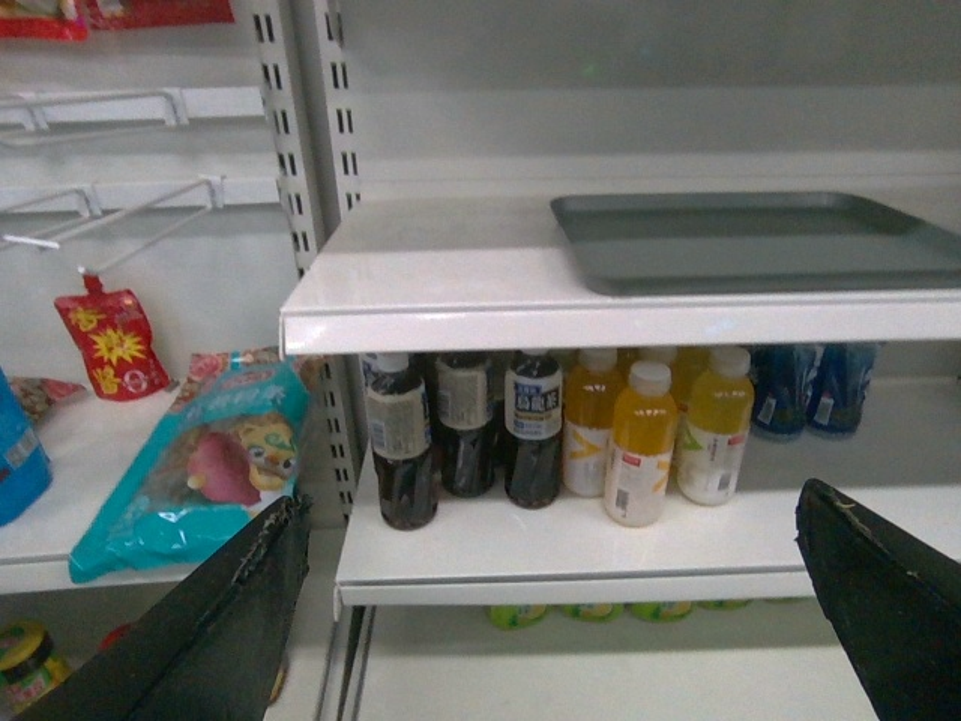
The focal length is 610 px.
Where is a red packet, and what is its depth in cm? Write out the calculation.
Position in the image: (108, 323)
Edges: (84, 275), (140, 397)
Span in the image = sqrt((140 - 84)**2 + (397 - 275)**2) = 134 px
True span ~ 17.1 cm
Depth = focal length * true span / span in the image = 610 * 17.1 / 134 = 77.8 cm
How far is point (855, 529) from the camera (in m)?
0.086
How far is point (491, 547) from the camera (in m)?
0.650
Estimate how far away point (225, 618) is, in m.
0.075
